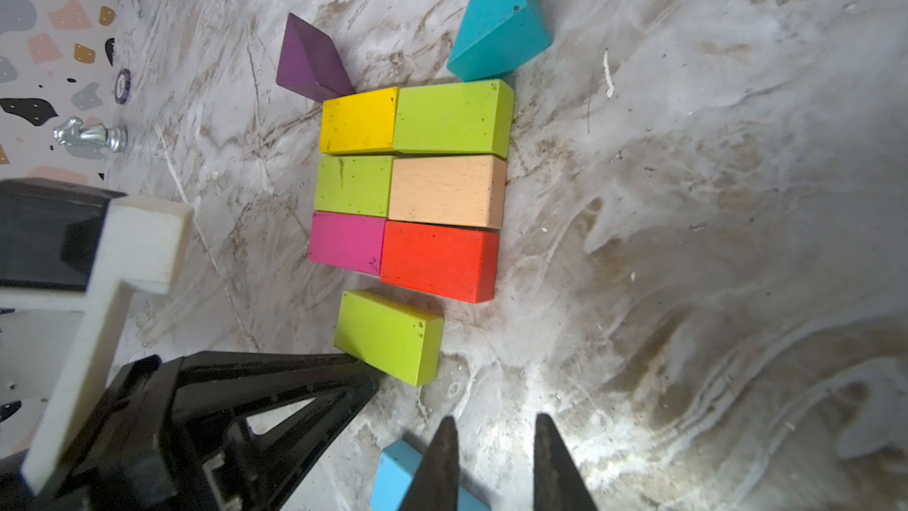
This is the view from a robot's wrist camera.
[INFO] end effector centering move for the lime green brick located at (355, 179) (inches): left 3.1 / up 0.9
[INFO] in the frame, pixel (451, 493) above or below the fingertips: below
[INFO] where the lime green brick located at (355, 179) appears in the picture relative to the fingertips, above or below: above
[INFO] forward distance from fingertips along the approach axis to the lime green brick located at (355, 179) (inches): 4.9
